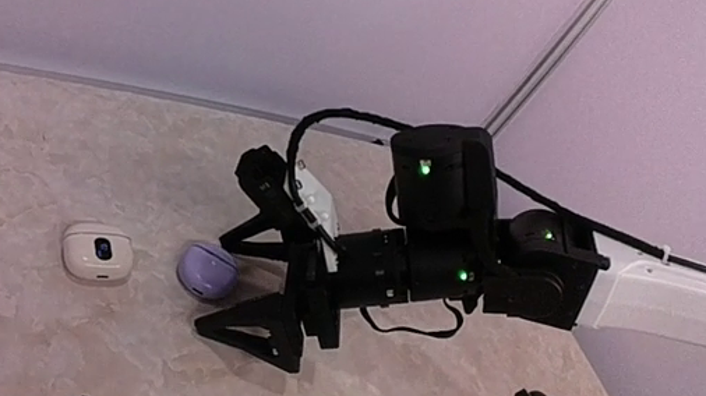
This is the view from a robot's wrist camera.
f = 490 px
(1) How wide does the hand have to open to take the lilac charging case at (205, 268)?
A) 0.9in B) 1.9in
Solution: B
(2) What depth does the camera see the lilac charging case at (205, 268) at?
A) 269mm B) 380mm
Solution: B
